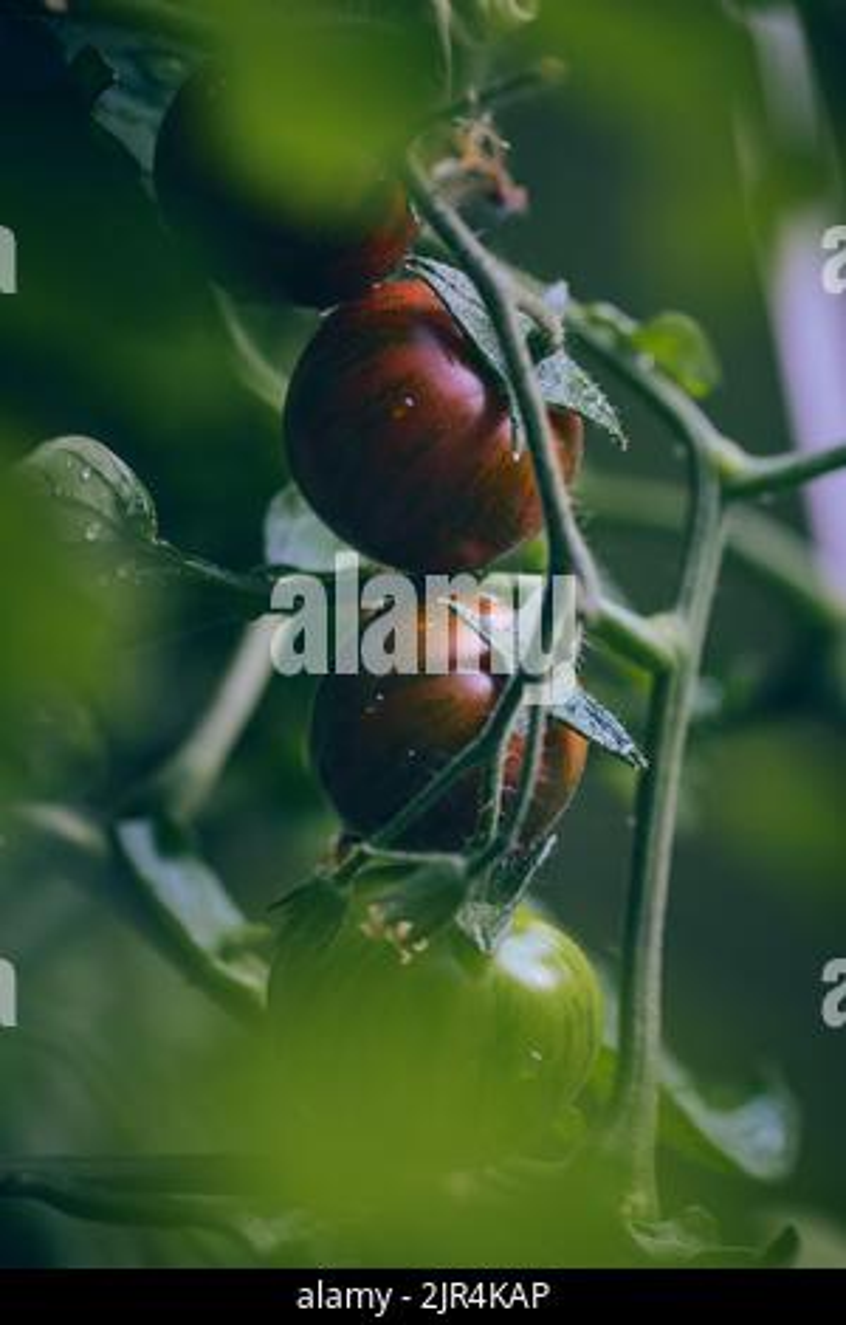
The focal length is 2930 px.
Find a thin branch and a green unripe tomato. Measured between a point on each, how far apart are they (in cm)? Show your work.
Thin branch: pixel (658, 858), depth ≈ 39.8 cm
Green unripe tomato: pixel (424, 1052), depth ≈ 37.5 cm
Offset across the image ≈ 3.9 cm
Depth offset = 39.8 - 37.5 = 2.3 cm
Straight-line distance = sqrt(offset across the image^2 + depth offset^2) = sqrt(3.9^2 + 2.3^2) = 4.5 cm
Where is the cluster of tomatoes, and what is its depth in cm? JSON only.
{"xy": [393, 731], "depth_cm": 38.9}
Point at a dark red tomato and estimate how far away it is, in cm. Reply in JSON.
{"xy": [413, 438], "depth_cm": 38.0}
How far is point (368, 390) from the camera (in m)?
0.380
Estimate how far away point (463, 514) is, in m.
0.381
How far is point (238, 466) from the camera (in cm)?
49.1
